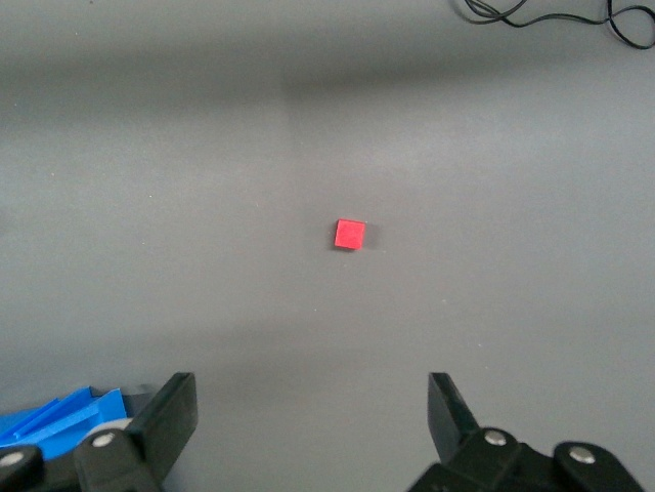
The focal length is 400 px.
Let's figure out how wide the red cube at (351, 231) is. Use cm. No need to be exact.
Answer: Around 4 centimeters across.
